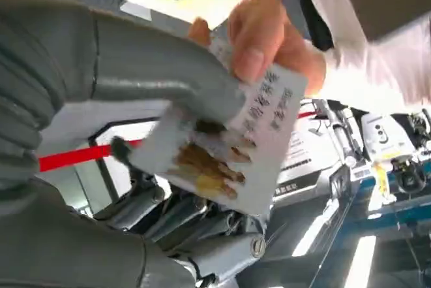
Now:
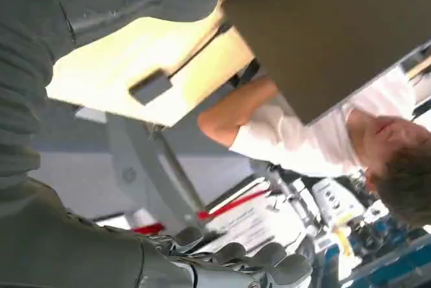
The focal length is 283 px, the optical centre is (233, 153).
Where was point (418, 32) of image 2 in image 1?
out of view
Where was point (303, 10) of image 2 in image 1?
out of view
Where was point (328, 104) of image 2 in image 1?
[412, 14]
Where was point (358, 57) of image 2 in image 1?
out of view
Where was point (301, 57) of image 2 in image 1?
out of view
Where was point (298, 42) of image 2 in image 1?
out of view
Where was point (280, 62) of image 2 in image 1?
out of view
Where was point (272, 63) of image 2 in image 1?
out of view
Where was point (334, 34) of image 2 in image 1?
out of view
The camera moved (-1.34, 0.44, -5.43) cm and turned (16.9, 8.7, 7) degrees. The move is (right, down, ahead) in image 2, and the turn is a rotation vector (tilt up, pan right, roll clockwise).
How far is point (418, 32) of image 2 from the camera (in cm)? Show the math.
Match in image 1: out of view, so can't triangulate
Depth by eye ≈ 25.8 cm
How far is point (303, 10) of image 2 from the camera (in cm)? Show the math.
Match in image 1: out of view, so can't triangulate
Depth by eye ≈ 34.0 cm
